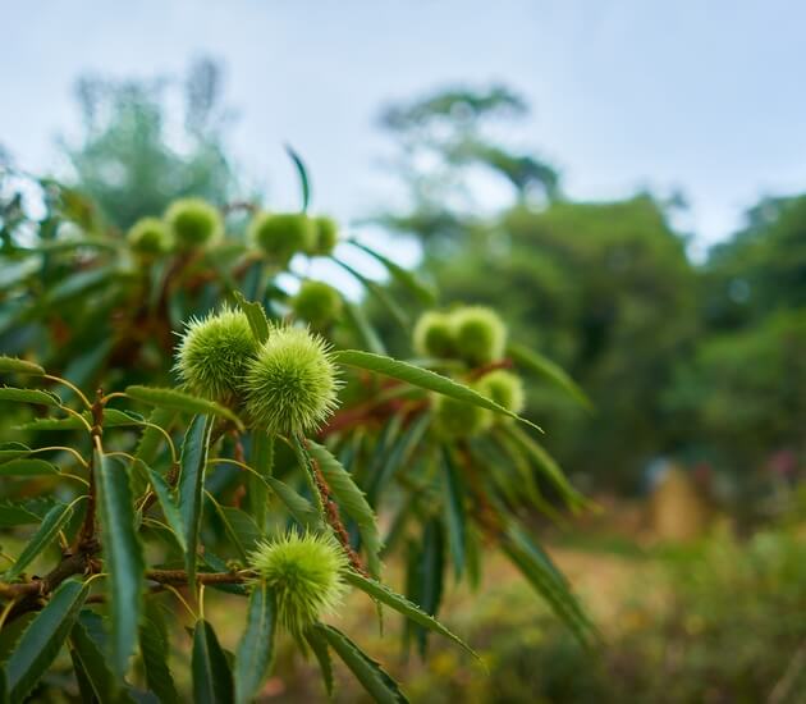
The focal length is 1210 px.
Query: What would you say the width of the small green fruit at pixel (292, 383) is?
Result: ~5.5 cm.
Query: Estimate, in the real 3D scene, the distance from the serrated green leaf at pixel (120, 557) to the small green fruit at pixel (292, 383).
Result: ~15.3 cm.
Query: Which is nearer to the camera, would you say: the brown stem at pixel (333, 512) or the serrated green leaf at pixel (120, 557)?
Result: The serrated green leaf.
